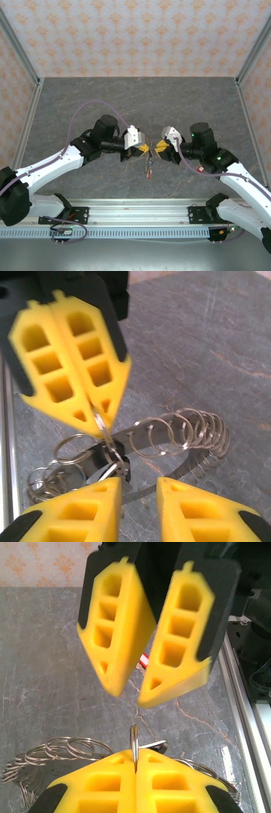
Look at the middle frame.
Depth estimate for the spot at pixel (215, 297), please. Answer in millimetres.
563 mm.
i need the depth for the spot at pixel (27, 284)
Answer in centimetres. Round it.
9 cm.
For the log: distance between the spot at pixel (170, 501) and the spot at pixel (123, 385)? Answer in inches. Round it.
2 in.
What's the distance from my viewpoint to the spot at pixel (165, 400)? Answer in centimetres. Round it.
38 cm.
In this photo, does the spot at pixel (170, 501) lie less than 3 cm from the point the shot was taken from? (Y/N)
N.
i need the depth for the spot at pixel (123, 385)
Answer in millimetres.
105 mm.
